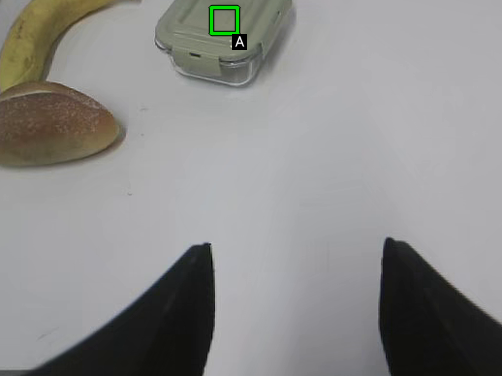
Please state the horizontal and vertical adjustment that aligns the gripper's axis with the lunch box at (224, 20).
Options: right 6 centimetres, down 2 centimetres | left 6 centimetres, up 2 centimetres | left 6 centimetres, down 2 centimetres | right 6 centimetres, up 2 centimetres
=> left 6 centimetres, up 2 centimetres
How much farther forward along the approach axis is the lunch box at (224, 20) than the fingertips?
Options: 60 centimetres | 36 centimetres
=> 36 centimetres
